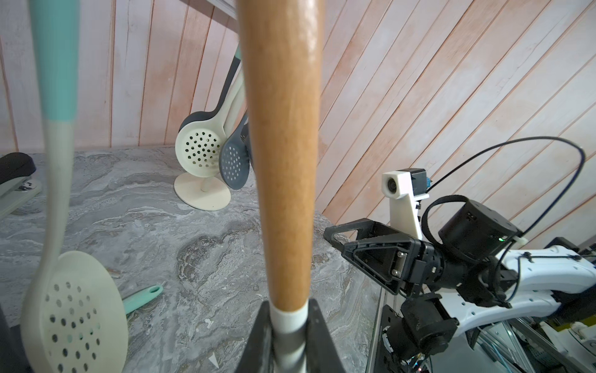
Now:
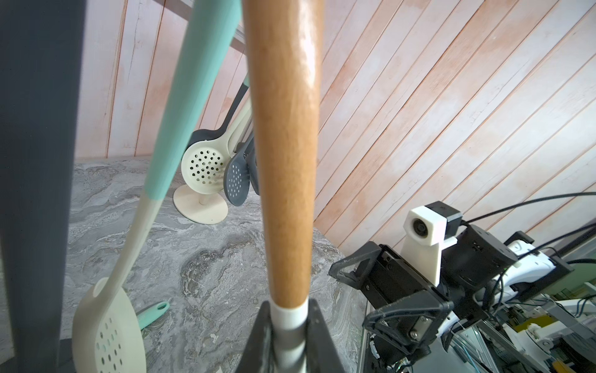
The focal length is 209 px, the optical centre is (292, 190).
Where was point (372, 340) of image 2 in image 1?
[384, 333]
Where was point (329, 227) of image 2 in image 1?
[340, 217]
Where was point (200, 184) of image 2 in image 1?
[196, 167]
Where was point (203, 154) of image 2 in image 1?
[198, 136]
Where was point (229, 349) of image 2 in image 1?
[225, 335]
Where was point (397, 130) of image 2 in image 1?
[410, 108]
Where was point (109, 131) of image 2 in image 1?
[111, 119]
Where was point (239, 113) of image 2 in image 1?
[233, 88]
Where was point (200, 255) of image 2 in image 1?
[199, 240]
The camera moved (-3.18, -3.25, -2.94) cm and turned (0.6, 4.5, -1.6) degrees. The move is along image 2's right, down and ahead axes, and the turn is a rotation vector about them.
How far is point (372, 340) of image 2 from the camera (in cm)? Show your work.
Match in image 1: (384, 333)
Lens distortion: small, but non-square pixels can throw off triangulation
Estimated depth ≈ 50.8 cm
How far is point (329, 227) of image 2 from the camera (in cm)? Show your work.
Match in image 1: (340, 217)
Lens distortion: small
Corrected for the turn = (340, 217) rotated by (-0.6, -4.5, 1.6) degrees = (322, 220)
Disparity in x = 322 - 329 = -7 px, too small to triangulate
Estimated depth ≈ 85.0 cm
